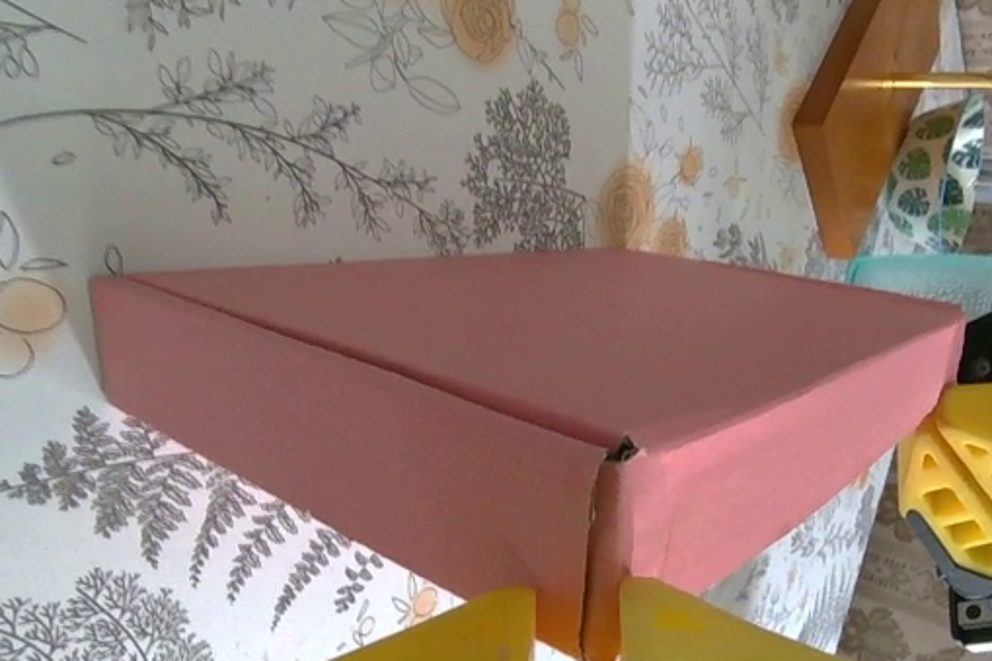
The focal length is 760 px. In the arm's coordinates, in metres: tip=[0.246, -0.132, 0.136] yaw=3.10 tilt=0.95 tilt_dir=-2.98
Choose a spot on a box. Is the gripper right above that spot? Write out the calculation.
Box: pixel (519, 363)
Spot straight below the gripper: (420, 551)
Offset right in the image ≈ 0.020 m
Offset up in the image ≈ 0.024 m
Image right, in the arm's axes = (cos(yaw), sin(yaw)) = (cos(3.10), sin(3.10)) = (-0.999, 0.042)
Image up, in the arm's axes = (-sin(yaw), cos(yaw)) = (-0.042, -0.999)
Move = offset right × image right + offset up × image up = 0.020 × (-0.999, 0.042) + 0.024 × (-0.042, -0.999) = (-0.021, -0.023) m
Target = tip + move = (0.246, -0.132) + (-0.021, -0.023) = (0.225, -0.155) m
Distance to move = √((-0.021)² + (-0.023)²) = 0.031 m
Lined up (within 0.02 m)? 0.031 ≥ 0.02, so no
